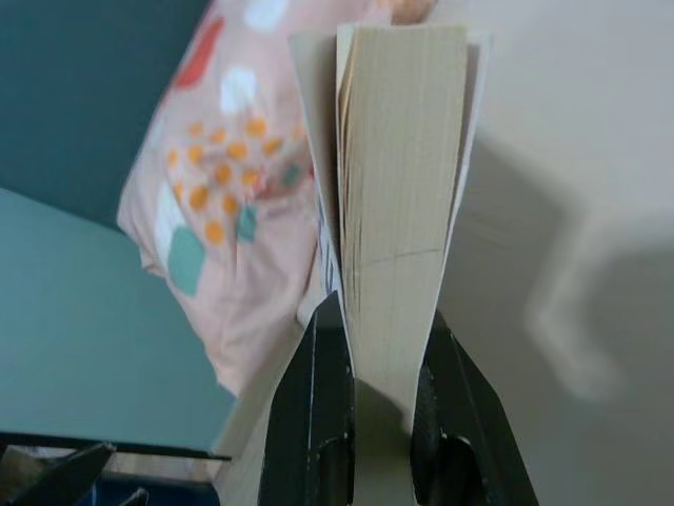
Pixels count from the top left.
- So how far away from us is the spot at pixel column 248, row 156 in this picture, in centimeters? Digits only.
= 31.4
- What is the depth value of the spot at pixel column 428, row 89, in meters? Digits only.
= 0.061
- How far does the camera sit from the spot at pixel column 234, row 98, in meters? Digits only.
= 0.321
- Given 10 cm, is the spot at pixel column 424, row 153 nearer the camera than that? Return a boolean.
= true
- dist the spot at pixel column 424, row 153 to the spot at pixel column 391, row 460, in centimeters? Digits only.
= 5.3
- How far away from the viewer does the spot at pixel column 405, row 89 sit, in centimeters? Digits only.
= 6.1
